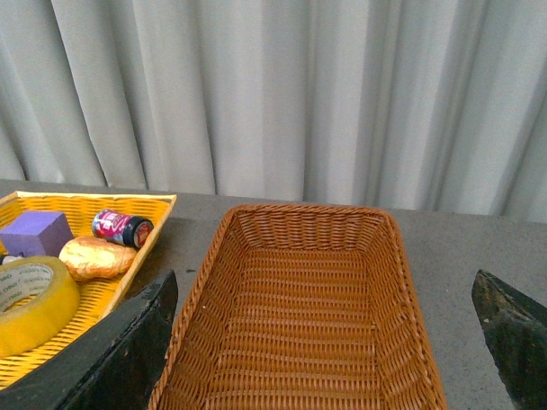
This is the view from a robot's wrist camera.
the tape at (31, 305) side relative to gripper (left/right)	left
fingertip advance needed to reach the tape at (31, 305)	20 cm
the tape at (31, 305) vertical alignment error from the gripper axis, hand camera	23 cm down
